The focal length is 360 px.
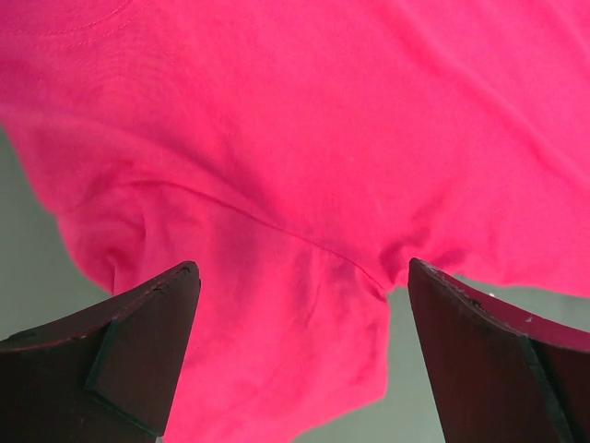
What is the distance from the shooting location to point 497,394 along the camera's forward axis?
0.08 m

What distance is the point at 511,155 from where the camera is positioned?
0.874 ft

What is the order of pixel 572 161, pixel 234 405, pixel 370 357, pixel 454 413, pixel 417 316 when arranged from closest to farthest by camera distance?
pixel 454 413, pixel 417 316, pixel 234 405, pixel 370 357, pixel 572 161

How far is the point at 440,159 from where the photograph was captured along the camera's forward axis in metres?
0.25

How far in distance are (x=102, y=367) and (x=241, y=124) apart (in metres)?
0.16

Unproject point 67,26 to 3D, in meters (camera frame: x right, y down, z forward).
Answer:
(-0.121, -0.102, 0.186)

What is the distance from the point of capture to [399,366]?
253 millimetres

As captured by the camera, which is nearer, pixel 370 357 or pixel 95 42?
pixel 95 42

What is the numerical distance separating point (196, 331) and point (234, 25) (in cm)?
18.2

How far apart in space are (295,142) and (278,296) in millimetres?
96

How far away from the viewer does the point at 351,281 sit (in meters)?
0.23

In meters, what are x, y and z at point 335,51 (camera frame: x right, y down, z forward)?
(0.023, -0.109, 0.228)

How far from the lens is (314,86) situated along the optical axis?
0.743 ft

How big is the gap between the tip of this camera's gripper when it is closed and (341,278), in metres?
0.09

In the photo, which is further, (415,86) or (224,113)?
(415,86)

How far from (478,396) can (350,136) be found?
17.7 cm

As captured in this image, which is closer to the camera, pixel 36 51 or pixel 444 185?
pixel 36 51

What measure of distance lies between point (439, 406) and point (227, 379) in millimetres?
140

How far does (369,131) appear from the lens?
9.36 inches

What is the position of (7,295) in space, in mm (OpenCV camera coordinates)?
(-155, 39, 189)

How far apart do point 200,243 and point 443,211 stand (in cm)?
16.6

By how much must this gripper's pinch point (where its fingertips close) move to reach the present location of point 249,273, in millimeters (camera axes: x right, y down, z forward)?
(-31, 12, 69)

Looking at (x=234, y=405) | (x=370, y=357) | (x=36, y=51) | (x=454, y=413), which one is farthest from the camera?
(x=370, y=357)

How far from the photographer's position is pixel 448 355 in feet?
0.35

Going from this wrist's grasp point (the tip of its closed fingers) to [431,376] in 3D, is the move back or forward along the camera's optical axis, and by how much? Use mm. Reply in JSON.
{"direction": "back", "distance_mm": 28}

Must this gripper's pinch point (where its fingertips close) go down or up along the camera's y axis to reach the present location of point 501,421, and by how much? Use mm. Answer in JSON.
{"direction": "down", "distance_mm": 25}

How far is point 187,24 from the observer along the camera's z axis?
203 millimetres
